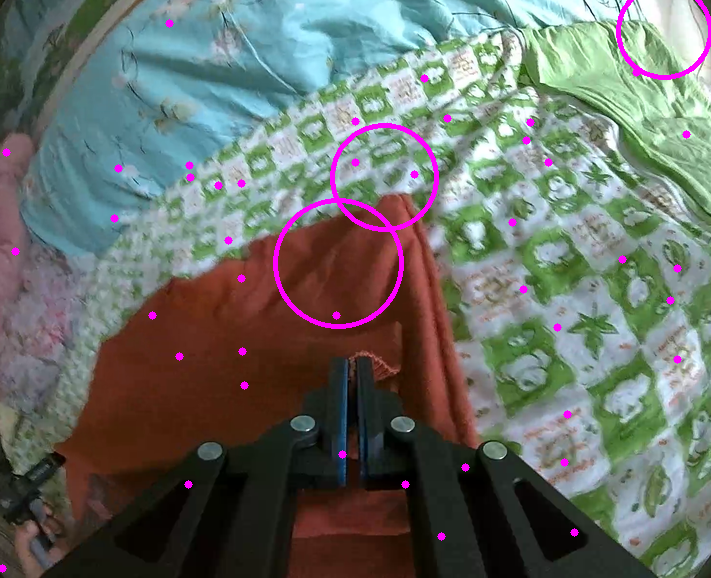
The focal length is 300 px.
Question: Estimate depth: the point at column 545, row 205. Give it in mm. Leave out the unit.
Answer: 168

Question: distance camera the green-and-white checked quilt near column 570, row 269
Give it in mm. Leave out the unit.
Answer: 137

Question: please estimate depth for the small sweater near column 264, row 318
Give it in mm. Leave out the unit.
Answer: 230

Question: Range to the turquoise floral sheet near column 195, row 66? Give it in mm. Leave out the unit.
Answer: 273

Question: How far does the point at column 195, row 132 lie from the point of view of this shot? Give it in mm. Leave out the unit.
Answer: 349

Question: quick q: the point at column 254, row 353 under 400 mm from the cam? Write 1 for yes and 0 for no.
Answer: 1

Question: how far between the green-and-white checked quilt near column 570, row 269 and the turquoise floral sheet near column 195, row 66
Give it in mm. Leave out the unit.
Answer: 458

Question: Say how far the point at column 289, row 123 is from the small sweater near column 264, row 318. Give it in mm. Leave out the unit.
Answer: 248

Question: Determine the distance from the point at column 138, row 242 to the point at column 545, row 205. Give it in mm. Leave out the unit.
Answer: 552

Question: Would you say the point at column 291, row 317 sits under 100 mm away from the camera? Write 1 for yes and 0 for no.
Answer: 0

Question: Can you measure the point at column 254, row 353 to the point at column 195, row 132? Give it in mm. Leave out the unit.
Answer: 353

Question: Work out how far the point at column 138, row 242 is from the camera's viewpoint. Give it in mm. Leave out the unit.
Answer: 408

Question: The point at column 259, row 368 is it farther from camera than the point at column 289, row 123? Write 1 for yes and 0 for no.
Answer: 0

